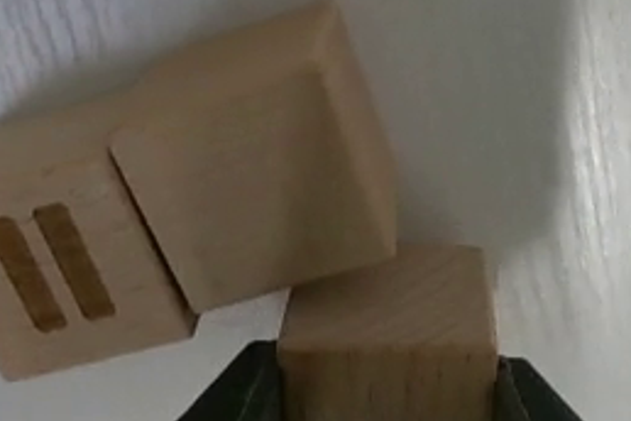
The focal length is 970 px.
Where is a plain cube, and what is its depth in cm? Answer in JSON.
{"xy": [250, 150], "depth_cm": 12.0}
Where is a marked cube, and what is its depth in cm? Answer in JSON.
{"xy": [33, 231], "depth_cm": 12.6}
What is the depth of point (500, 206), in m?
0.156
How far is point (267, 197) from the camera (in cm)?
12.4
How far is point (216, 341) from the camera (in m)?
0.169
